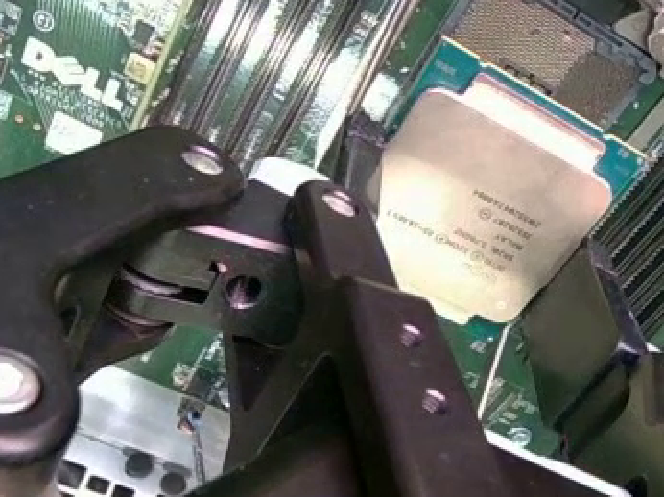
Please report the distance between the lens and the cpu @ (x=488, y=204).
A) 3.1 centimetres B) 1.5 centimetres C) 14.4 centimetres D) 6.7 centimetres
C)

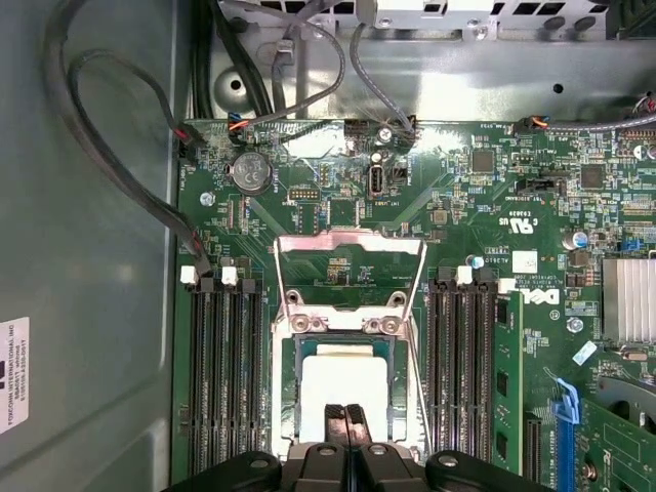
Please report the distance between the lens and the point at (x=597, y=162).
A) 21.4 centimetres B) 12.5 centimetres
A)

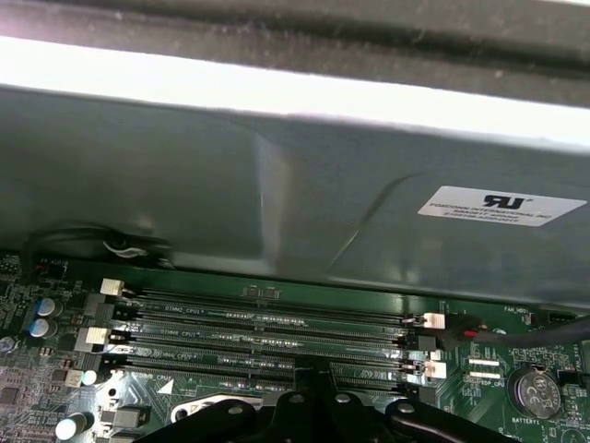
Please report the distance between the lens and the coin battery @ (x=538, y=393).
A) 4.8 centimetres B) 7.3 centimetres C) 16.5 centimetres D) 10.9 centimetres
C)

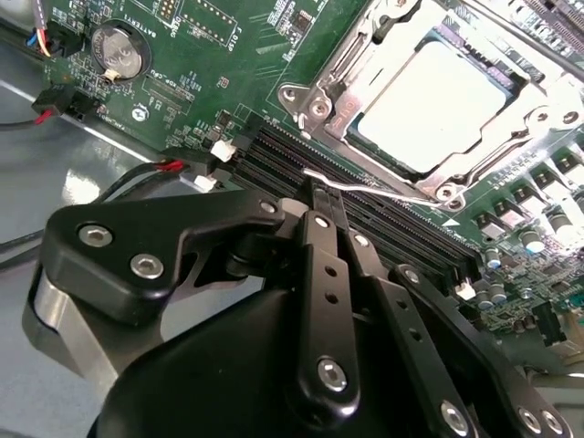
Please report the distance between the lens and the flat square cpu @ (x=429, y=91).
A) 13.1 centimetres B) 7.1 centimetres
A)

